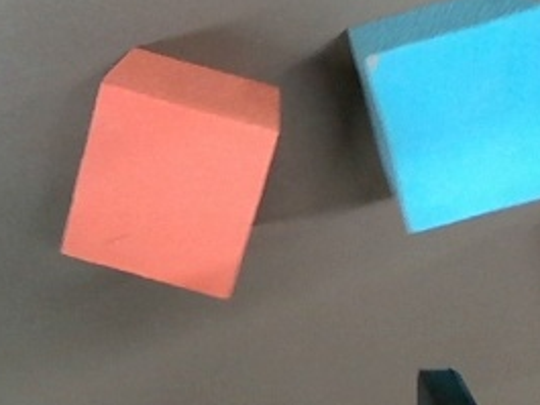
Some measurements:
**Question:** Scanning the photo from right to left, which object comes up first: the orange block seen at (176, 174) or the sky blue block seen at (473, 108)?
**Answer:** The sky blue block.

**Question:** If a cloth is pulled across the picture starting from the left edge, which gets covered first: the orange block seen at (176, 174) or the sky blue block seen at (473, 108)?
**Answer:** The orange block.

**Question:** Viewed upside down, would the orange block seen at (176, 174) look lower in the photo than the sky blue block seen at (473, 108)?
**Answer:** No.

